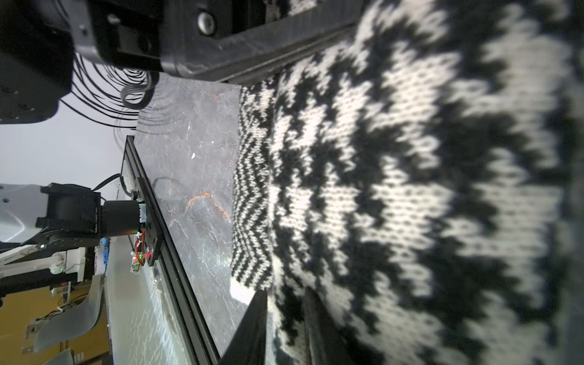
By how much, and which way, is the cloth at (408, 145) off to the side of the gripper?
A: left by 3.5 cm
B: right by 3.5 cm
B
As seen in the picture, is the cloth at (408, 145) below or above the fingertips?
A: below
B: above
B
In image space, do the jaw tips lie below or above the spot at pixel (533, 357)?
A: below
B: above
B
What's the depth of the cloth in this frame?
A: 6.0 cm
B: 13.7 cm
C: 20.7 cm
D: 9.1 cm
A
